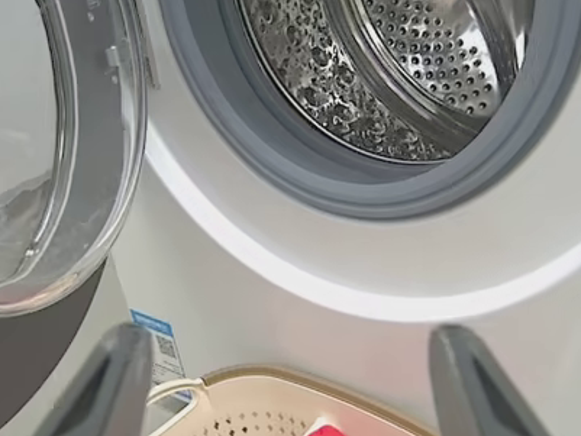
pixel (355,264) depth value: 545 mm
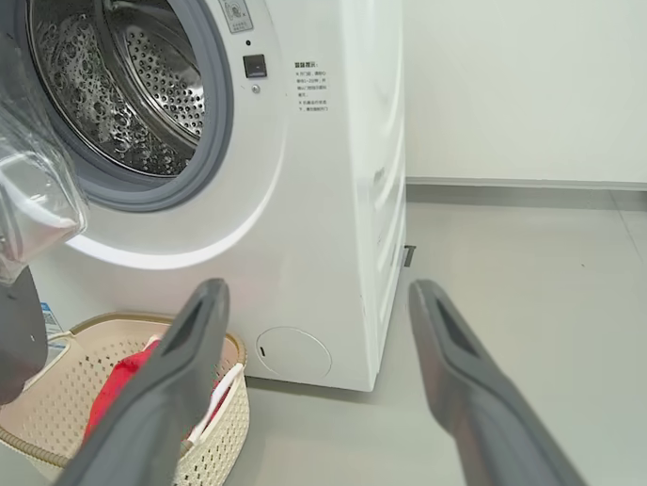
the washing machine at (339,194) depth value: 479 mm
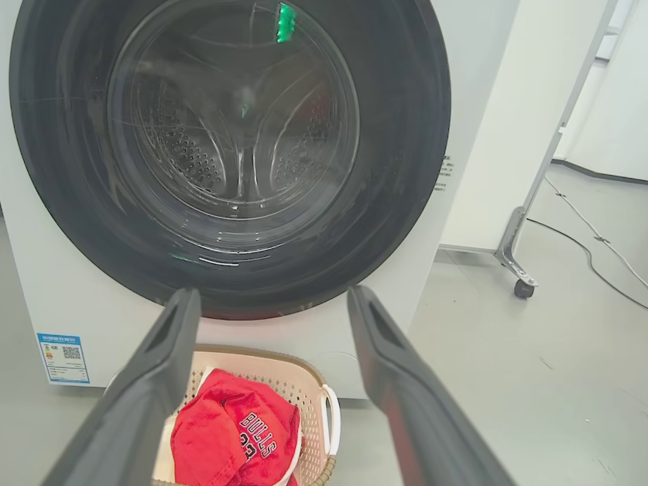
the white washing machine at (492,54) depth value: 430 mm
